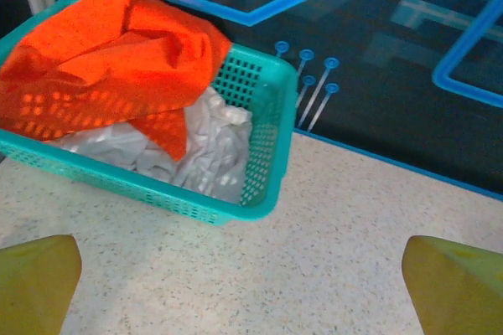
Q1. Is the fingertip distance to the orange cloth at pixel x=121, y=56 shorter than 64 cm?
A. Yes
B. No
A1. A. Yes

